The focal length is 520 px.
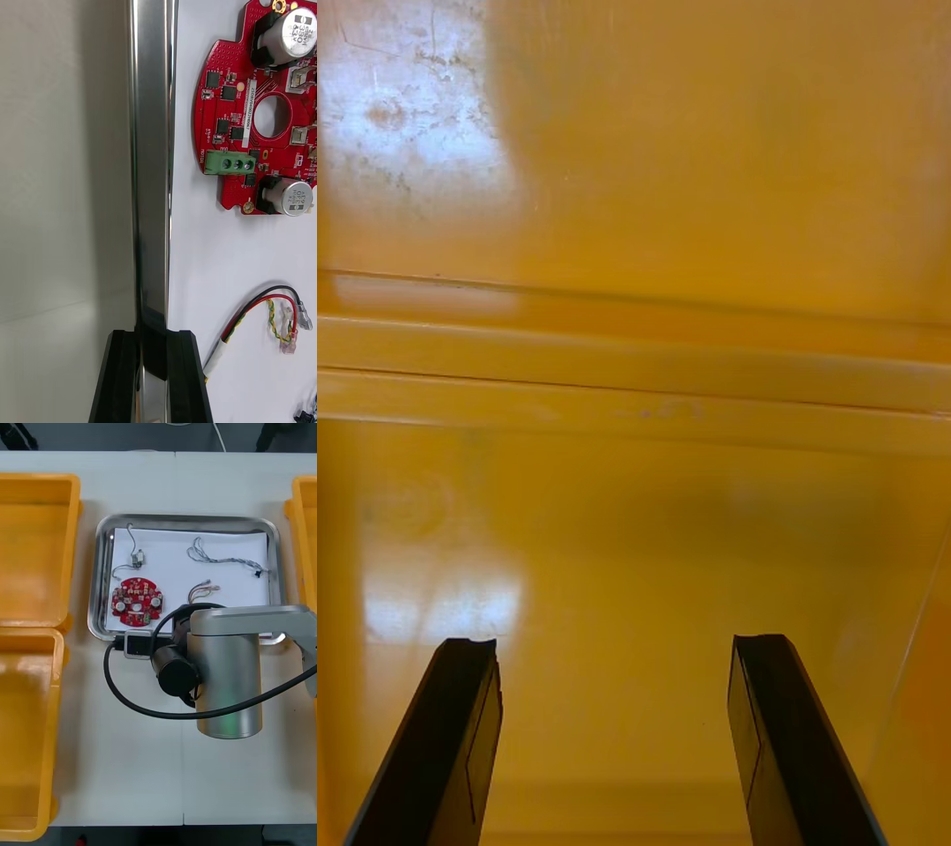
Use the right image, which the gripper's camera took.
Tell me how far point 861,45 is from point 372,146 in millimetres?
177

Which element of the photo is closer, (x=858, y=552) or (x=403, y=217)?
(x=403, y=217)

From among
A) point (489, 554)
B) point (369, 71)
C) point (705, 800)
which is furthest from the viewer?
point (705, 800)

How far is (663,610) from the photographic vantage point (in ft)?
0.822

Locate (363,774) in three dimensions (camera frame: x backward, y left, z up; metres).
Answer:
(-0.274, 0.138, -0.194)

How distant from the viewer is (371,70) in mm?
176

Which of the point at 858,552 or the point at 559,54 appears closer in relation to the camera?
the point at 559,54

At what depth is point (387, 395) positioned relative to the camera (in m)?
0.146

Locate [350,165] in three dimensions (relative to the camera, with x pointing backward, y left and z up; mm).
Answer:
(-185, 97, 88)

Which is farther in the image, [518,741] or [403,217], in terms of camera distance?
[518,741]

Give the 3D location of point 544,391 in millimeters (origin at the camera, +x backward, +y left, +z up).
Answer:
(-148, 22, 6)

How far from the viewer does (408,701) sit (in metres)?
0.261

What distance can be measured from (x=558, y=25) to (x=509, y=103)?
0.030m

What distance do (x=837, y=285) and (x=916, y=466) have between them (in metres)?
0.093

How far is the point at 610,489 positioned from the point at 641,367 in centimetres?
9.4

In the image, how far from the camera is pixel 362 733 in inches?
10.48

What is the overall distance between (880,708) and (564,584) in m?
0.189

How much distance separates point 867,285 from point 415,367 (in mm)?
173

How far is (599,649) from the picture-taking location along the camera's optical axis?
256mm

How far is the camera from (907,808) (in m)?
0.264

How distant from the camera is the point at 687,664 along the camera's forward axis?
0.262 meters

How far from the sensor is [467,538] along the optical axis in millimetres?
233

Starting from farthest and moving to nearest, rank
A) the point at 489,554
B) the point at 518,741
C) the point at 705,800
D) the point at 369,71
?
the point at 705,800, the point at 518,741, the point at 489,554, the point at 369,71
